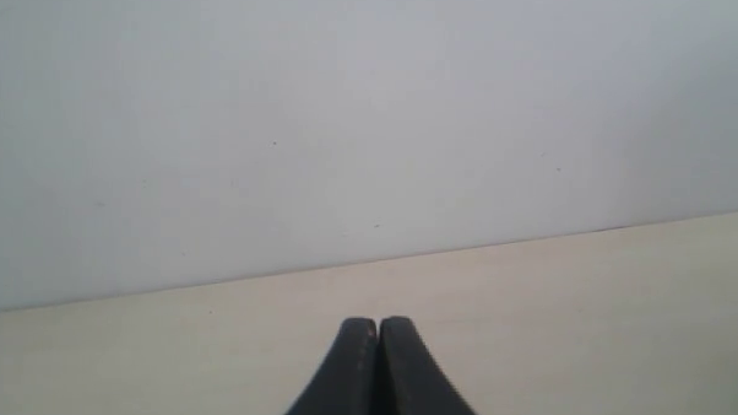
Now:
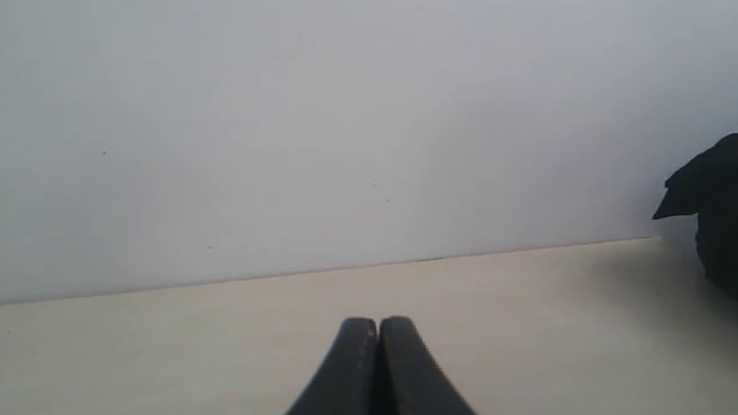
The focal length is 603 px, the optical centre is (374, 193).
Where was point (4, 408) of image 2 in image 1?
[218, 387]
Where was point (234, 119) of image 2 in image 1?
[399, 99]
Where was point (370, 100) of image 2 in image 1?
[542, 64]
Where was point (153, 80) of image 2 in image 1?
[319, 69]
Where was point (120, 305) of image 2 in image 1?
[305, 283]
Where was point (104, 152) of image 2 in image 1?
[280, 142]
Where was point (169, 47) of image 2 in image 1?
[332, 34]
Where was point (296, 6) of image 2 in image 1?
out of view
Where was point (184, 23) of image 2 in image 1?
[345, 8]
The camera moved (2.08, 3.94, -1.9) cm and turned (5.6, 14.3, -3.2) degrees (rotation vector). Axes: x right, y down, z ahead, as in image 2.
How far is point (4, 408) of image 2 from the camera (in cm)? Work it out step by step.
Same point in image 1: (218, 387)
Lens distortion: small
Corrected for the turn = (218, 387) rotated by (-5.6, -14.3, 3.2) degrees = (17, 465)
Parallax in y = 465 - 408 = 57 px
Pixels from centre = 465 - 193 = 272 px
Depth = (focal length · move down - pixels from centre · move ahead) / parallax = (603 · 3.94 - 272 · (-1.9)) / 57 = (2375.82 - (-516.8)) / 57 = 2892.62 / 57 = 50.7 cm
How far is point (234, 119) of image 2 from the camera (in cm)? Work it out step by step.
Same point in image 1: (399, 99)
Lens distortion: small
Corrected for the turn = (399, 99) rotated by (-5.6, -14.3, 3.2) degrees = (251, 155)
Parallax in y = 155 - 119 = 36 px
Pixels from centre = 155 - 193 = -38 px
Depth = (focal length · move down - pixels from centre · move ahead) / parallax = (603 · 3.94 - (-38) · (-1.9)) / 36 = (2375.82 - 72.2) / 36 = 2303.62 / 36 = 64.0 cm
